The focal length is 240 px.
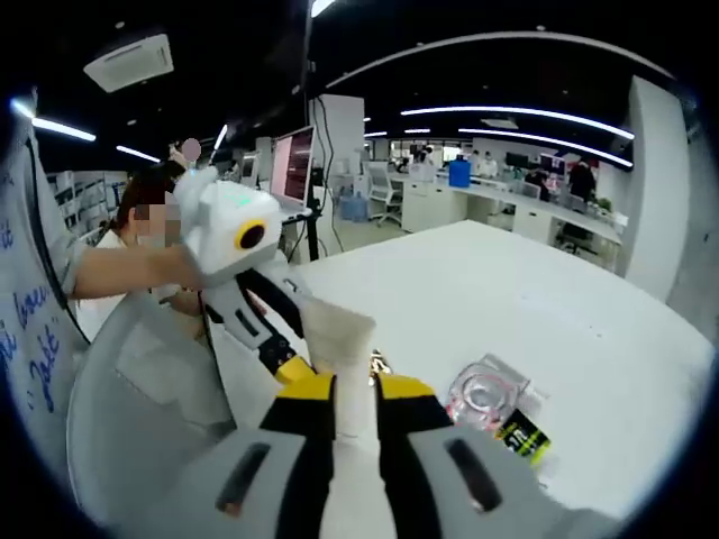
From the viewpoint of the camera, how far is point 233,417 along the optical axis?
22.5cm

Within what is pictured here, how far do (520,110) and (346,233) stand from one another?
12.869 ft

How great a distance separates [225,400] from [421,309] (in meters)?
0.373

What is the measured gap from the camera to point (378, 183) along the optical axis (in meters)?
3.388

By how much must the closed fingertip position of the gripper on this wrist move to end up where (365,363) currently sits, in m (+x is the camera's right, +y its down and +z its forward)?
(-0.006, 0.004, 0.011)

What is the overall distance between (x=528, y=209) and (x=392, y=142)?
4.049m

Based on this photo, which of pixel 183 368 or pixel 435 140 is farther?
pixel 435 140

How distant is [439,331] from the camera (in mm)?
375

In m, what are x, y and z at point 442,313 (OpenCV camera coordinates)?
(0.160, 0.087, 0.420)

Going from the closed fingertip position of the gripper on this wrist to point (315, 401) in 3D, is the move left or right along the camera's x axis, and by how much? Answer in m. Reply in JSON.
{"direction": "left", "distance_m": 0.027}

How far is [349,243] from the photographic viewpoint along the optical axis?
2.761 metres

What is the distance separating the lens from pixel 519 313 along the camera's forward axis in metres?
0.396

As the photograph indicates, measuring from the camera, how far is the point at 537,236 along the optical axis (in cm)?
170.3

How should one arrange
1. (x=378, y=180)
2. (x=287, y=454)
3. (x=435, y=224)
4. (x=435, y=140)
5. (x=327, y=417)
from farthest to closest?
(x=435, y=140) → (x=378, y=180) → (x=435, y=224) → (x=327, y=417) → (x=287, y=454)

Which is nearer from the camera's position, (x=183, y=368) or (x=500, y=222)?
(x=183, y=368)

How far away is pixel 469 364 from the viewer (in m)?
0.303

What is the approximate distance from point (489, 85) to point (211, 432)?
4.576 m

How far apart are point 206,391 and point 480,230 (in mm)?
1056

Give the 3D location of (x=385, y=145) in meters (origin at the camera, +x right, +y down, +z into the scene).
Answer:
(0.666, -2.861, 4.971)

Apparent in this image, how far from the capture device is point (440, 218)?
8.586ft

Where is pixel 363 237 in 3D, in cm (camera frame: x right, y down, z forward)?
(7.6, -38.1, 295.3)

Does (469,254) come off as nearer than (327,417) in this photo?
No

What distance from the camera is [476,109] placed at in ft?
11.306

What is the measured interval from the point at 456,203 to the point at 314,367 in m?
2.771

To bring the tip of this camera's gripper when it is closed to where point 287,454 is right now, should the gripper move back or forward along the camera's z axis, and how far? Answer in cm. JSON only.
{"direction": "back", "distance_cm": 8.2}

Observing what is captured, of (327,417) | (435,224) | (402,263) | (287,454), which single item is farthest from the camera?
(435,224)

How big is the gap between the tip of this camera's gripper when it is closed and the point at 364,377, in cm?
2.7
